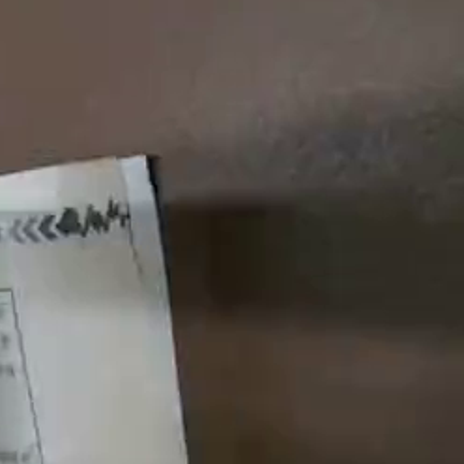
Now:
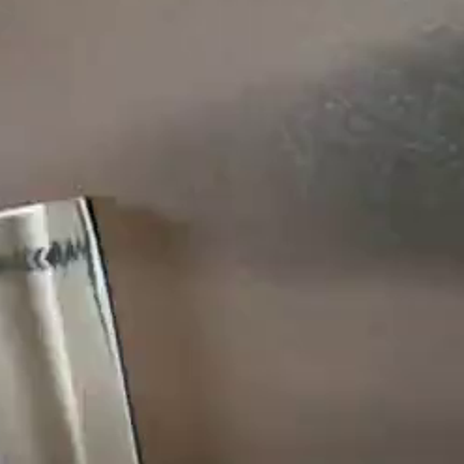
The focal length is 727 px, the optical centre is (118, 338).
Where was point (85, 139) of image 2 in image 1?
[143, 81]
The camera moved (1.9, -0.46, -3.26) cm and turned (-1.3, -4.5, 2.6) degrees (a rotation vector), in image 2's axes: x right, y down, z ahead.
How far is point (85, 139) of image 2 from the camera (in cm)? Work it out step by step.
Match in image 1: (143, 81)
Lens distortion: small
Corrected for the turn = (143, 81) rotated by (1.3, 4.5, -2.6) degrees = (189, 59)
Parallax in x = 189 - 85 = 104 px
Pixels from centre = 189 - 118 = 71 px
Depth = (focal length * move right - pixels from centre * move ahead) / parallax = (727 * 1.9 - 71 * (-3.26)) / 104 = (1381.3 - (-231.46)) / 104 = 1612.76 / 104 = 15.5 cm
